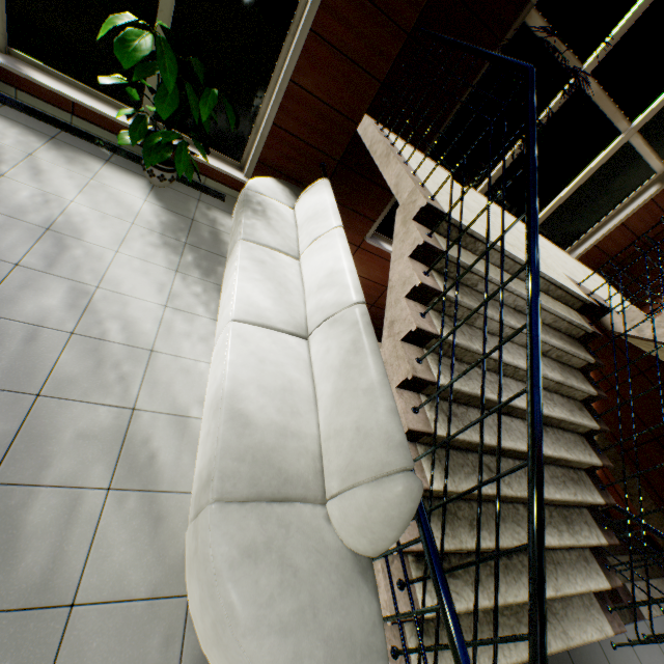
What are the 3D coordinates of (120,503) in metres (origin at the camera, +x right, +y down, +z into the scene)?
(-1.16, 0.94, 1.82)

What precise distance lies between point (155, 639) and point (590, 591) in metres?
3.28

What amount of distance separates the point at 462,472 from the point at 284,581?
1.46 metres

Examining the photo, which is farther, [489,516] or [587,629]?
[587,629]

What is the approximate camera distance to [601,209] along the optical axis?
231 inches

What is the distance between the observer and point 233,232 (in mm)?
3383

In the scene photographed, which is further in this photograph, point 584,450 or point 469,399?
point 584,450

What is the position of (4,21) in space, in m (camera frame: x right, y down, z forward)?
(-3.27, -3.10, 3.31)

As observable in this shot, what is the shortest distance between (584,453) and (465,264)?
2198mm

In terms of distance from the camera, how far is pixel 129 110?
3.39 meters

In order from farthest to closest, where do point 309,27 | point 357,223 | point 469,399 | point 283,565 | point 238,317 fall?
1. point 357,223
2. point 309,27
3. point 469,399
4. point 238,317
5. point 283,565

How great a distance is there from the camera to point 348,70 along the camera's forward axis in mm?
3844

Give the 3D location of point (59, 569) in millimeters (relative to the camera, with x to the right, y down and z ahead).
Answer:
(-1267, 1103, 1545)

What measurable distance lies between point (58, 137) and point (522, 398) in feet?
17.5

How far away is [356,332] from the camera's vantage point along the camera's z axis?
86.6 inches

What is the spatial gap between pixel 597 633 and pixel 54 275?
515cm

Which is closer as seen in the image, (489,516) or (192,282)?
(489,516)

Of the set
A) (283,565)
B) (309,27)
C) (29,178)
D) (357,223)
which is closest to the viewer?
(283,565)

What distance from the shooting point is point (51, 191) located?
3.03 meters

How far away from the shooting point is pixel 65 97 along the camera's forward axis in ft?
11.8

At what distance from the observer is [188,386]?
2.47m

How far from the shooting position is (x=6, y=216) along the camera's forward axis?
262 cm

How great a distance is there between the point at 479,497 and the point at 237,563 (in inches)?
46.9
